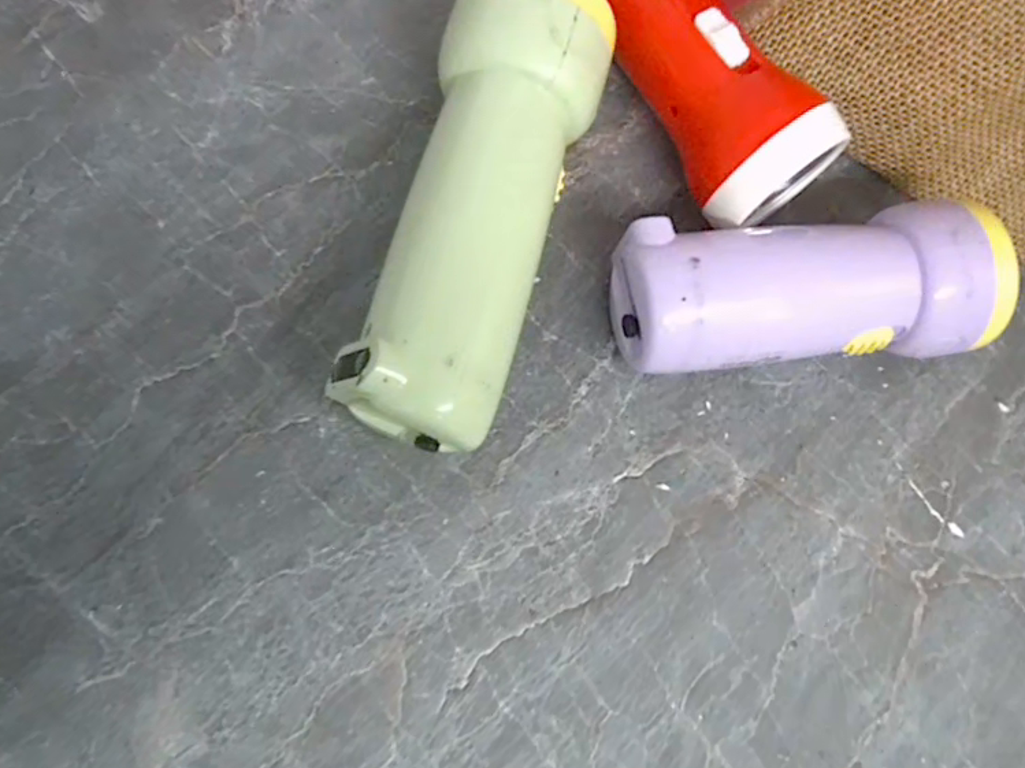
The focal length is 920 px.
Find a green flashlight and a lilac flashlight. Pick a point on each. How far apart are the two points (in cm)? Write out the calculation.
Green flashlight: pixel (479, 214), depth ≈ 22.4 cm
Lilac flashlight: pixel (808, 289), depth ≈ 25.6 cm
Offset across the image ≈ 8.8 cm
Depth offset = 25.6 − 22.4 = 3.2 cm
Distance = √(offset across the image² + depth offset²) = √(8.8² + 3.2²) = 9.4 cm
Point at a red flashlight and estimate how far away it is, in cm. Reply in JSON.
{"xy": [684, 36], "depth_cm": 26.7}
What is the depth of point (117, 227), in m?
0.223
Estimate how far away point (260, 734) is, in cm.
20.4
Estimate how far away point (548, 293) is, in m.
0.264
